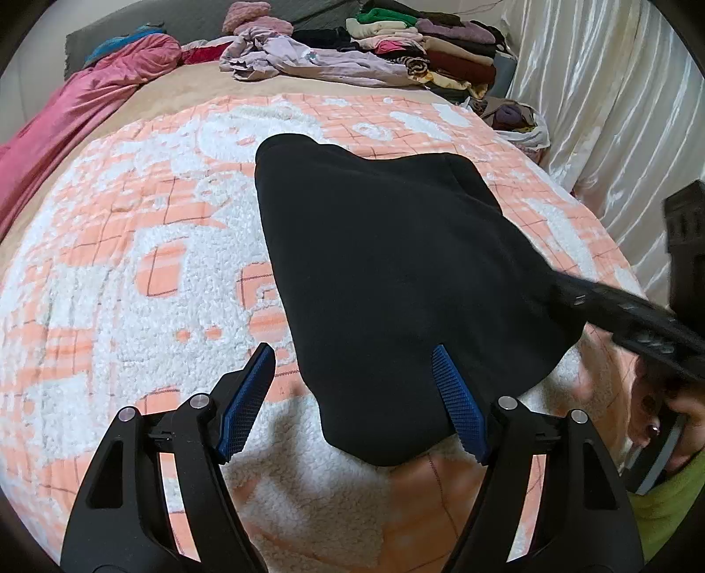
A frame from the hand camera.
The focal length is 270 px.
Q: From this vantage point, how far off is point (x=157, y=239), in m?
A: 0.190 meters.
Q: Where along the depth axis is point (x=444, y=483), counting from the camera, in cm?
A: 11.8 centimeters.
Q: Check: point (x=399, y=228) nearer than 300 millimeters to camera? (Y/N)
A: Y.
